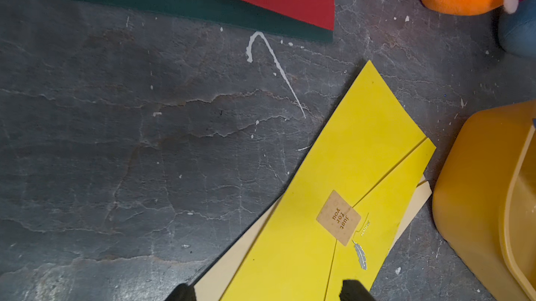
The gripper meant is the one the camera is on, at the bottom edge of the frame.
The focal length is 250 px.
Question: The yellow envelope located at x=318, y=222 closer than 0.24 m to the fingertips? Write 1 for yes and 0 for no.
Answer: 1

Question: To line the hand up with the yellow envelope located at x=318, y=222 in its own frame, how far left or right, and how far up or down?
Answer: 0.039 m to the right, 0.040 m down

